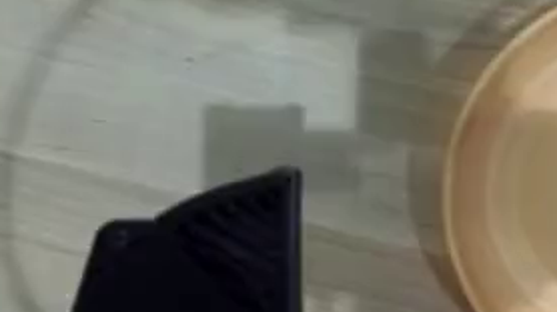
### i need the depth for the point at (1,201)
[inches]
13.1 inches

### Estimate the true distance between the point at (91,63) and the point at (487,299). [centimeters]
20.2 centimeters

